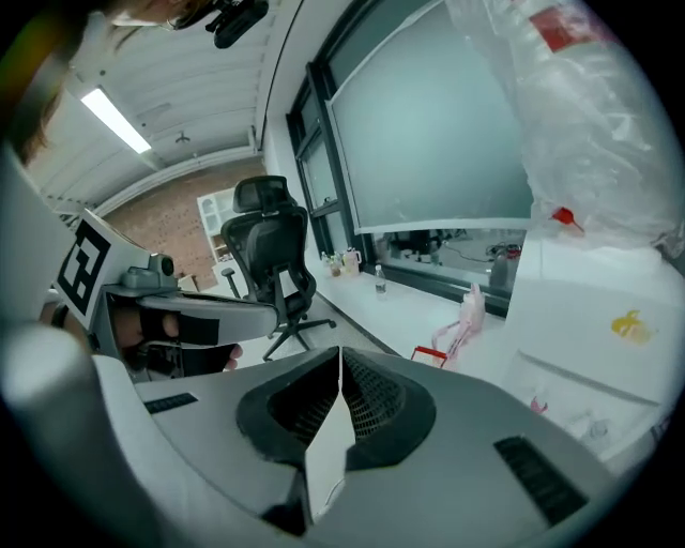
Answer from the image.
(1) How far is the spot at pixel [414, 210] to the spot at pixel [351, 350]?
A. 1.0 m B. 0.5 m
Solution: A
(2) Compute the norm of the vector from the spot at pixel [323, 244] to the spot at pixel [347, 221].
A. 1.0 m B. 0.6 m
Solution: A
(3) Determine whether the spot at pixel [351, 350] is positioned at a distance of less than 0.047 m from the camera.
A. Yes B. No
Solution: B
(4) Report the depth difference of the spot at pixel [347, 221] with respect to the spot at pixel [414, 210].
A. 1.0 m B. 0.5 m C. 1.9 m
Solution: B
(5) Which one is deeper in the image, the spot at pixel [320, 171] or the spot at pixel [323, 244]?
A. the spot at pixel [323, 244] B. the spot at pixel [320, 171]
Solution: A
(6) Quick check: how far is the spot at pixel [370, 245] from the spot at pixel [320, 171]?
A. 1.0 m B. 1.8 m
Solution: A
